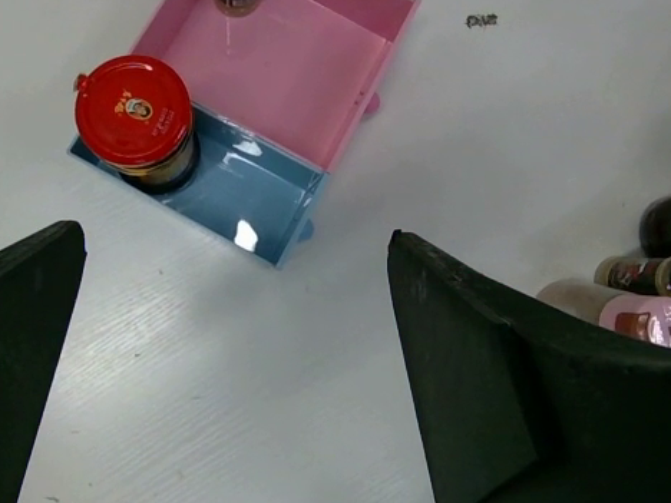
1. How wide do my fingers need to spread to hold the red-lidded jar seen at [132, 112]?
6.4 cm
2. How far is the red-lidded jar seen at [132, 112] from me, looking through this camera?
31.9 cm
